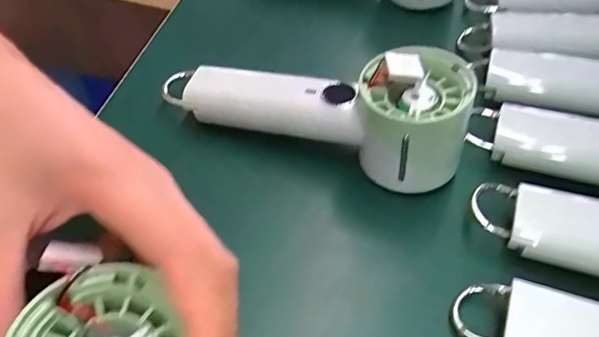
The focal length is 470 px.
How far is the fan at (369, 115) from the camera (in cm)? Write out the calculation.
Endpoints: (164, 81), (460, 156)
Real size: about 19.1 cm
Apparent size = sqrt((460 - 164)^2 + (156 - 81)^2) = 305 px
Distance = focal length * real size / apparent size = 470 * 19.1 / 305 = 29.4 cm
